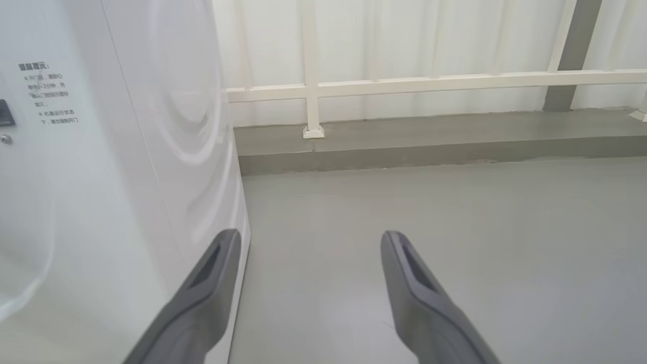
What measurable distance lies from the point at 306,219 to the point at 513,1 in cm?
92.8

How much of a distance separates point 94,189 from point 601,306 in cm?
83.0

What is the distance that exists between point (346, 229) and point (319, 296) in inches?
9.24

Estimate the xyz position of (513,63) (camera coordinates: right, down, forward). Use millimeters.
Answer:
(628, -394, 1265)

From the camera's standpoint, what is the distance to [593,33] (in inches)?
47.11

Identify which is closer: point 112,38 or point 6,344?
point 112,38

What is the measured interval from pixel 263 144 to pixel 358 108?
1.256 feet

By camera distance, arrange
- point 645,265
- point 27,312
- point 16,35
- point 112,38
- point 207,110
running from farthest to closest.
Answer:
point 645,265
point 207,110
point 27,312
point 112,38
point 16,35

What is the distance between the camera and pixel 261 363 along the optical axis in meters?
0.569

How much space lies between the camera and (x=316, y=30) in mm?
1132

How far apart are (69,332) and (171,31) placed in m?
0.364

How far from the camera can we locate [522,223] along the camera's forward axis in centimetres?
90.0

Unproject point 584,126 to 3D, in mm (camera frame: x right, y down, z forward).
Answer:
(876, -187, 1266)

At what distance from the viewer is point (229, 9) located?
1.133 meters

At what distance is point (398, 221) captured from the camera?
92.1 cm

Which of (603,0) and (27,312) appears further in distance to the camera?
(603,0)

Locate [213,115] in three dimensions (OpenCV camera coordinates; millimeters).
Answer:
(-181, -107, 578)

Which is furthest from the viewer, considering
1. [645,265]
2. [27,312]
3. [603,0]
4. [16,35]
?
[603,0]

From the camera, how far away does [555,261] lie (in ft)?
2.554

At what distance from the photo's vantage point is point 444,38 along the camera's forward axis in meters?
1.224

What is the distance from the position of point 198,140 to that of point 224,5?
814 millimetres

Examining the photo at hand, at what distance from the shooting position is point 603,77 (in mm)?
1233

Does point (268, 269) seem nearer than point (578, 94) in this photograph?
Yes
